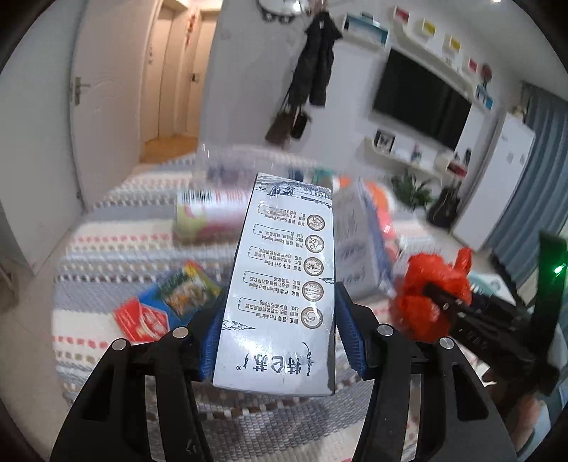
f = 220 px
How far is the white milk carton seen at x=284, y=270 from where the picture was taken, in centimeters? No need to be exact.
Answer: ~11 centimeters
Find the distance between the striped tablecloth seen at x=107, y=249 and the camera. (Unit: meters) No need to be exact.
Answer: ~0.18 meters
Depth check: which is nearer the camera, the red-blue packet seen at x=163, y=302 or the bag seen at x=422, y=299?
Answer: the red-blue packet
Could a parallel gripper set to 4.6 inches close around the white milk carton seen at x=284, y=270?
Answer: yes
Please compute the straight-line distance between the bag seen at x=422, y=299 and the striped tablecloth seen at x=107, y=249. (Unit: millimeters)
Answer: ~340 millimeters
